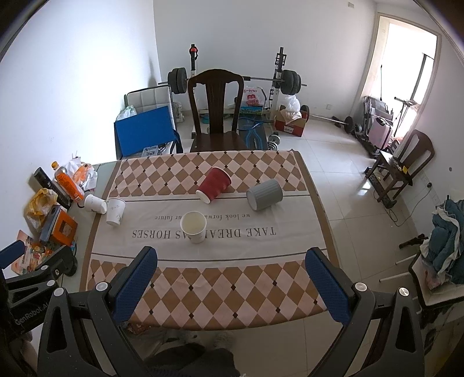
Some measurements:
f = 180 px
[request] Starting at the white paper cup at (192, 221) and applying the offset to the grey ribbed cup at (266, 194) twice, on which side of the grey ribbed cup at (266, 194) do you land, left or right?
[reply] right
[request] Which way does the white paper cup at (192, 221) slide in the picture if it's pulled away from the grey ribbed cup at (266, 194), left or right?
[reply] left
